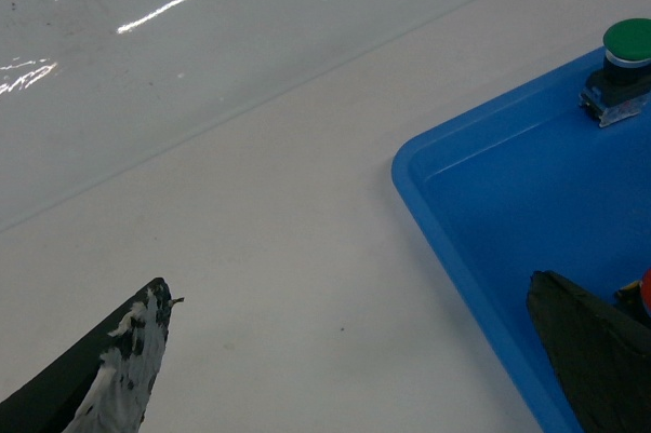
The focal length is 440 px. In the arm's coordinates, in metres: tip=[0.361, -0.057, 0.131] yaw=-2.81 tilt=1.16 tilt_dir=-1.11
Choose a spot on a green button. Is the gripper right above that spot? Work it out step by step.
Green button: pixel (628, 41)
Where the gripper would land: (434, 417)
Offset right in the picture ≈ 0.170 m
Offset up in the picture ≈ 0.205 m
Picture right, in the arm's axes = (cos(yaw), sin(yaw)) = (cos(-2.81), sin(-2.81)) = (-0.946, -0.326)
Picture up, in the arm's axes = (-sin(yaw), cos(yaw)) = (0.326, -0.946)
Move = offset right × picture right + offset up × picture up = 0.170 × (-0.946, -0.326) + 0.205 × (0.326, -0.946) = (-0.094, -0.249) m
New position = tip + move = (0.361, -0.057) + (-0.094, -0.249) = (0.267, -0.306) m
Length of the move = √((-0.094)² + (-0.249)²) = 0.266 m
Lined up (within 0.02 m)? 0.266 ≥ 0.02, so no
